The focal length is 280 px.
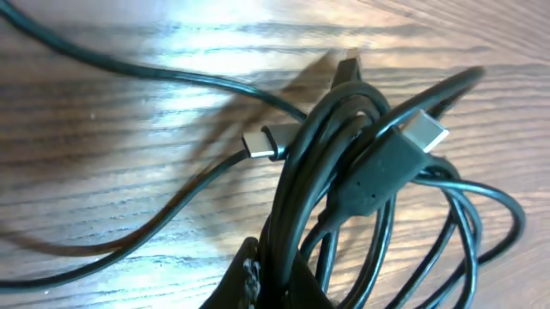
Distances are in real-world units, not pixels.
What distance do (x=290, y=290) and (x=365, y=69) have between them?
128 mm

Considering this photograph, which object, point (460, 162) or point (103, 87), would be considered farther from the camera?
point (460, 162)

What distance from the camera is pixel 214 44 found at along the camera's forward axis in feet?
0.38

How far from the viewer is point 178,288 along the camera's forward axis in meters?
0.13

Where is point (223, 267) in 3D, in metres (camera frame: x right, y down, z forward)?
(-0.027, 0.057, 0.140)

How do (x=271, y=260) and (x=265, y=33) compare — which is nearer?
(x=271, y=260)

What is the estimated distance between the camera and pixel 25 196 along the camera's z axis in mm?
97

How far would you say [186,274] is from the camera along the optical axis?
0.13 m

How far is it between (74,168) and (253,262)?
76mm

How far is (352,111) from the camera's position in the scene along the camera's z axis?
0.289ft

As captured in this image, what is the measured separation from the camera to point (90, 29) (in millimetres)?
95

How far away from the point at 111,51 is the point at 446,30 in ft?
0.62

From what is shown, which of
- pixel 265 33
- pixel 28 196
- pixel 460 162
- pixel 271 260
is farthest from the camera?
pixel 460 162

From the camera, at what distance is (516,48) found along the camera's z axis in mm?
219

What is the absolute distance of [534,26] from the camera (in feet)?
0.73

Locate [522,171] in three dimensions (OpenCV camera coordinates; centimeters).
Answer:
(24.4, 1.6, 27.3)
